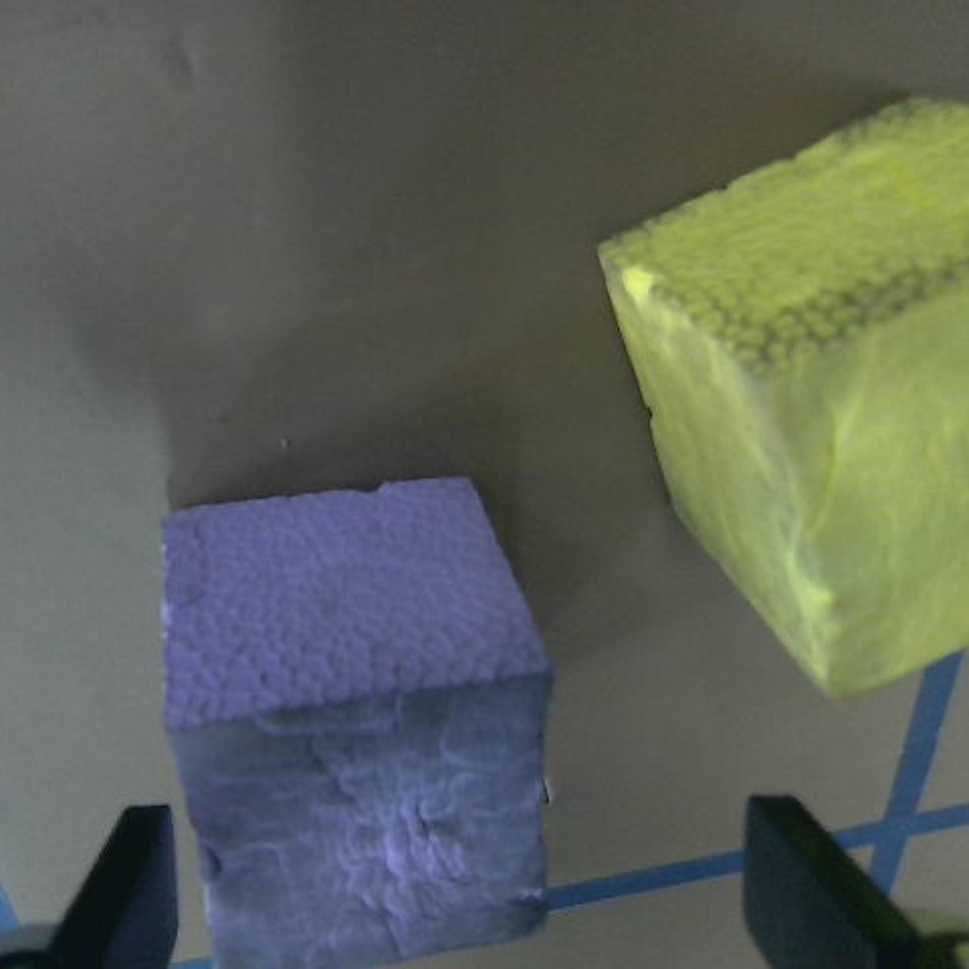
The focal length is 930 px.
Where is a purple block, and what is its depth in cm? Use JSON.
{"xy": [356, 709], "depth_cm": 13.2}
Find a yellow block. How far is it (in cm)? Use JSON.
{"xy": [836, 404], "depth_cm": 11.6}
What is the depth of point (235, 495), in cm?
17.8
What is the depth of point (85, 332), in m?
0.158
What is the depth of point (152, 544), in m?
0.180
